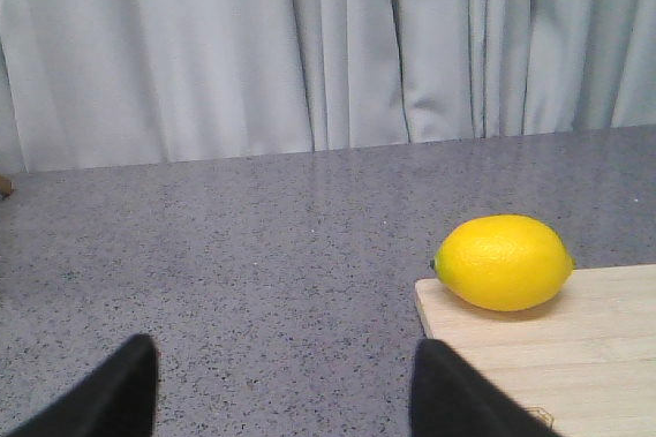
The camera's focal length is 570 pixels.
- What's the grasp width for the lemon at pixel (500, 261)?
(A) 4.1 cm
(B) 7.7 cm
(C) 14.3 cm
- B
